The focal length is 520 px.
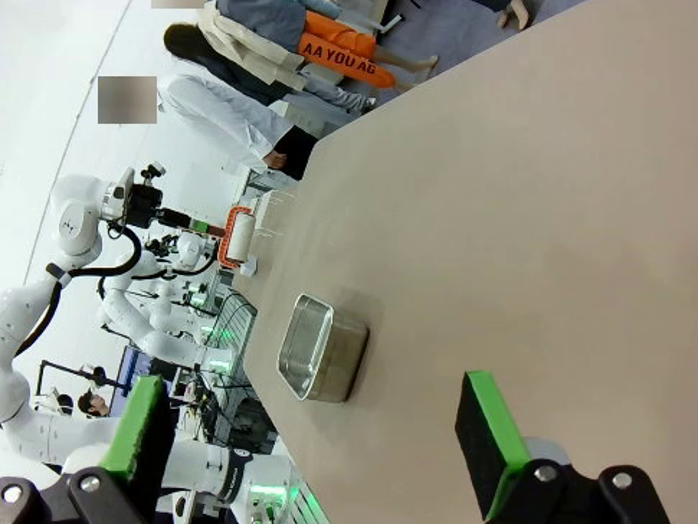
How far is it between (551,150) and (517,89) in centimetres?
11.3

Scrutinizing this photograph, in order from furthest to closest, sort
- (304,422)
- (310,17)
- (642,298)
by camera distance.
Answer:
(310,17) → (304,422) → (642,298)

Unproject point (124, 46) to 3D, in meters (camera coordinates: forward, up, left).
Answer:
(3.748, 1.760, 1.825)

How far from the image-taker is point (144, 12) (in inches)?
148.17

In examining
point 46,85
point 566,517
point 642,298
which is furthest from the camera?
point 46,85

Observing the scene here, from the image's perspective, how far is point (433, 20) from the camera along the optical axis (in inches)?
129.19

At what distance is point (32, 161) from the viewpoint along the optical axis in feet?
11.830

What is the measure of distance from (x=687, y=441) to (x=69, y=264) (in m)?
1.074

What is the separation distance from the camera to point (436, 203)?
0.593m

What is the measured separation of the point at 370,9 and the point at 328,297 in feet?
13.238

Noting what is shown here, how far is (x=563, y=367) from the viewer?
1.117 ft

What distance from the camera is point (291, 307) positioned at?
1.014m

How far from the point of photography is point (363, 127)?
95.3 cm

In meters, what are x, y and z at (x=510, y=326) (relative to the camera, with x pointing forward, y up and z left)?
(0.410, -0.052, -0.131)

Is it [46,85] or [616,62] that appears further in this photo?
[46,85]

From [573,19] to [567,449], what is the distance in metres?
0.386

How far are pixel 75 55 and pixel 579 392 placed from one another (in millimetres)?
4418

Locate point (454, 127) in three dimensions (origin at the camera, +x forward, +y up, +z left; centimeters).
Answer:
(61.2, 16.3, -12.9)

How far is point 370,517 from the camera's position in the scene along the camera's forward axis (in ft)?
1.622

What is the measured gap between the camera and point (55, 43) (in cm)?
353.1

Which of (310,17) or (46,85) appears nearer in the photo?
(310,17)

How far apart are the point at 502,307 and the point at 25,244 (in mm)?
4267

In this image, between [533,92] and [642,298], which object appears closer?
[642,298]
